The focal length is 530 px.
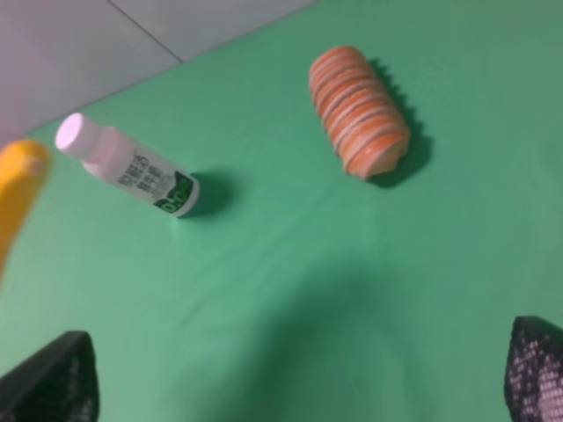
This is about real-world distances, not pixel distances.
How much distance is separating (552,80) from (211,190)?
0.34 m

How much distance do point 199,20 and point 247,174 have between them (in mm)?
223

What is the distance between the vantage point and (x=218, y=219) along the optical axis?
55.3 cm

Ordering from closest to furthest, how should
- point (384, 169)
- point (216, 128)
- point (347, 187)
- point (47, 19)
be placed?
point (384, 169) → point (347, 187) → point (216, 128) → point (47, 19)

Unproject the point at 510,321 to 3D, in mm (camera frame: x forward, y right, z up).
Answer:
(353, 152, -71)

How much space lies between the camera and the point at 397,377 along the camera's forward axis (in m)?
0.38

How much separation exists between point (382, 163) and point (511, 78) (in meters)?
0.12

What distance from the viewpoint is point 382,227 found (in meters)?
0.44

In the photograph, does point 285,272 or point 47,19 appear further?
point 47,19

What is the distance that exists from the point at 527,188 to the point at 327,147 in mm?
187

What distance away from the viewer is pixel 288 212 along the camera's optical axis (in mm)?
503

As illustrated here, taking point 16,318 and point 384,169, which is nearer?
point 384,169

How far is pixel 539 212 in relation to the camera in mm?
372

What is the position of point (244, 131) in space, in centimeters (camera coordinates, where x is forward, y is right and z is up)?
(58.8, -3.8, 9.2)

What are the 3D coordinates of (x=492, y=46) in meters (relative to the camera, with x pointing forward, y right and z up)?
(0.451, 0.179, 0.142)

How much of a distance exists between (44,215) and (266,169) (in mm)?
397

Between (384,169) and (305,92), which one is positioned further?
(305,92)

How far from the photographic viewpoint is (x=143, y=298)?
0.57m

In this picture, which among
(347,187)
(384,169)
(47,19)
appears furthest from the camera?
(47,19)

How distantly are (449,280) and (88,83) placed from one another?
607 millimetres

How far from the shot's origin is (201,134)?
63.0cm

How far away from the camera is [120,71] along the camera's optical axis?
75.0 cm

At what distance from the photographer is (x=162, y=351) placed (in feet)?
1.71
